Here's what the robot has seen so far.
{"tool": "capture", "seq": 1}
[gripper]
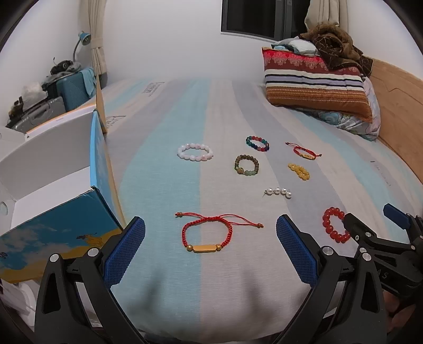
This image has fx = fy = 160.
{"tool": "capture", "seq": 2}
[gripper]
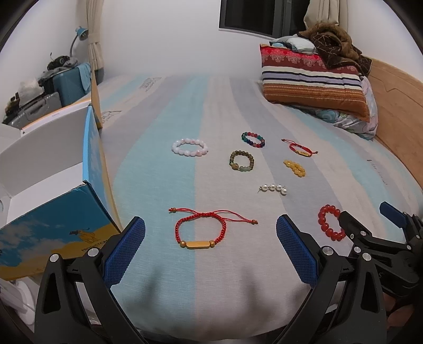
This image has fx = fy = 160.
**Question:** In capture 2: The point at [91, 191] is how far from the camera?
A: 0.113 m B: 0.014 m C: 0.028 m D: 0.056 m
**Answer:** A

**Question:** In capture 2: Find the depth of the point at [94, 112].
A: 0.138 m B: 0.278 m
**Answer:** B

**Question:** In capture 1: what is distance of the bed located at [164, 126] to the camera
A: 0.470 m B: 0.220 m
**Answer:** A

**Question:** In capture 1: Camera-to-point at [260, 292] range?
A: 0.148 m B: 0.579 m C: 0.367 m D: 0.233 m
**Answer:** A

